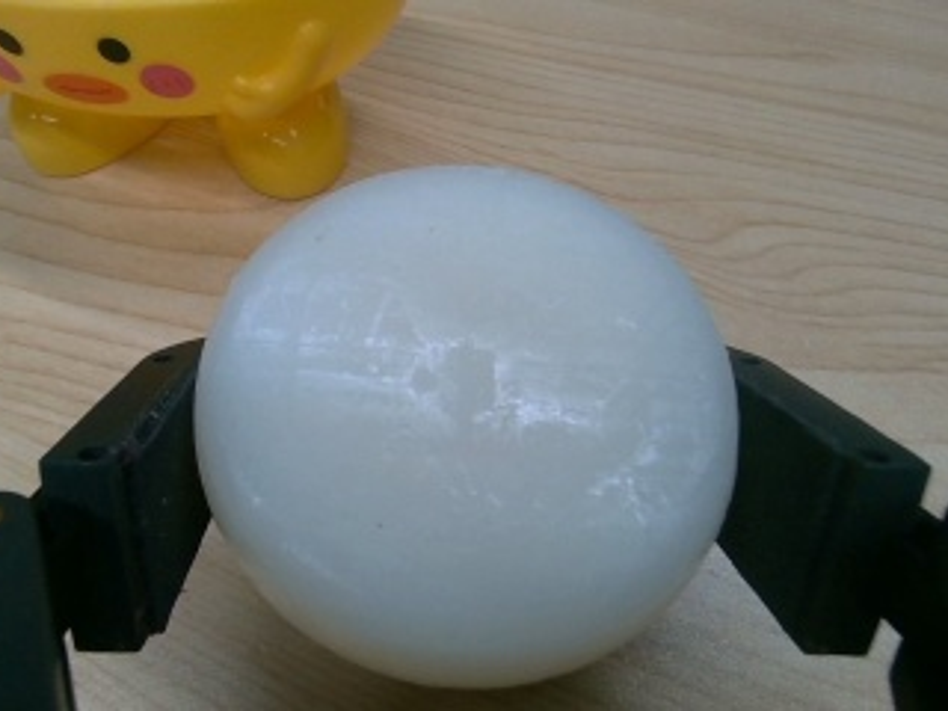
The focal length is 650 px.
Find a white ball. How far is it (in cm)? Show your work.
Pixel: (469, 416)
Edges: (197, 426), (736, 426)
Size in pixels = 736 - 197 = 539 px
Actual size ~ 6.1 cm
Distance from the camera = focal length * actual size / size in pixels = 650 * 6.1 / 539 = 7.4 cm
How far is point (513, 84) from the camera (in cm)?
17.9
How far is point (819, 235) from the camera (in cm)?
15.0
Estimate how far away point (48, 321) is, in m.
0.145
